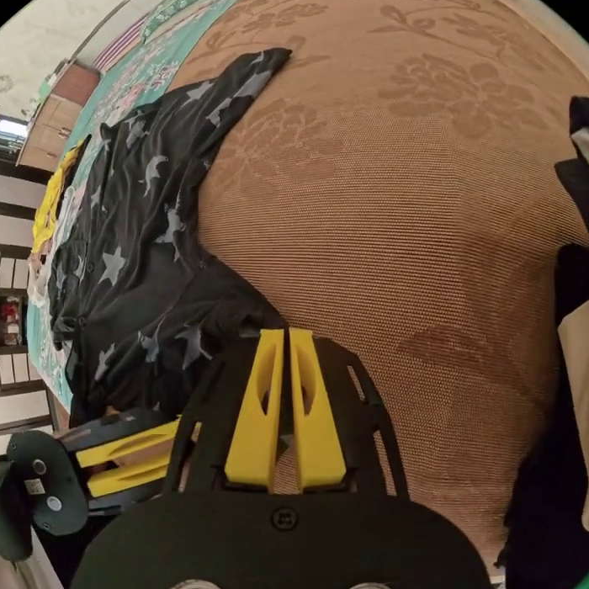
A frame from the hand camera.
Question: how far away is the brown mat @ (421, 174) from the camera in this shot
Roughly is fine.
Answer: The camera is 0.18 m from the brown mat @ (421, 174).

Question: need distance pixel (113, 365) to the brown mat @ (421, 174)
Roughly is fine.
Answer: About 0.44 m apart.

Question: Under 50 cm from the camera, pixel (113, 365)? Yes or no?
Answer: yes

